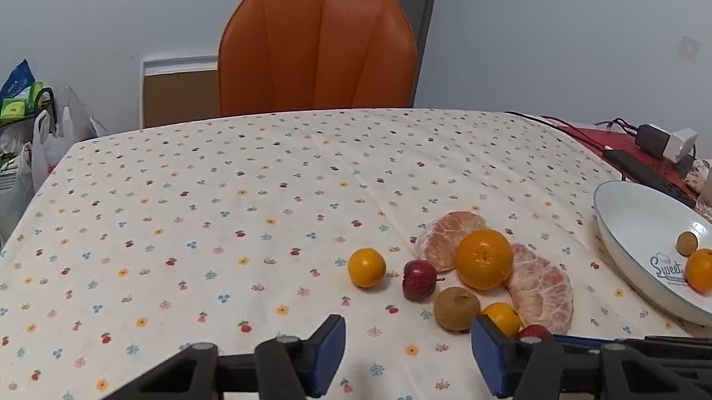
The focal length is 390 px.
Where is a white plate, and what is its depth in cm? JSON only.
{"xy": [642, 223], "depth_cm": 35.9}
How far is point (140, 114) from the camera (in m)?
1.32
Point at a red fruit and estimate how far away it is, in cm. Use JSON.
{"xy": [419, 279], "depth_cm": 23.1}
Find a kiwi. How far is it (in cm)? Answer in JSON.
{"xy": [457, 307], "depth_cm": 21.5}
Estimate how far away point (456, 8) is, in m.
1.54
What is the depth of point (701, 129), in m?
0.73
